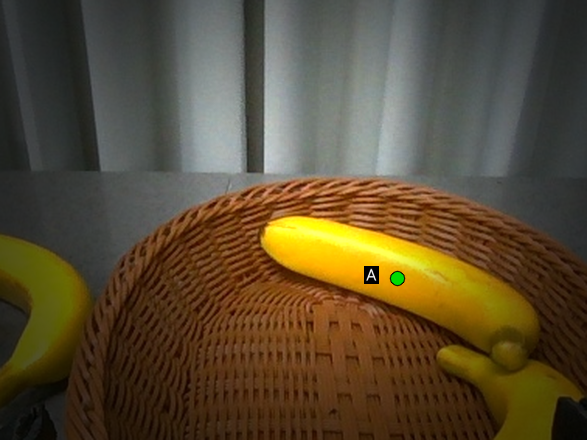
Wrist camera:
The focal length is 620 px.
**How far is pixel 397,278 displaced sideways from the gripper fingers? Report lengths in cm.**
Right 8.7cm.

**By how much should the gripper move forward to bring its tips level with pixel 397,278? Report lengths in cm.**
Approx. 23.8cm.

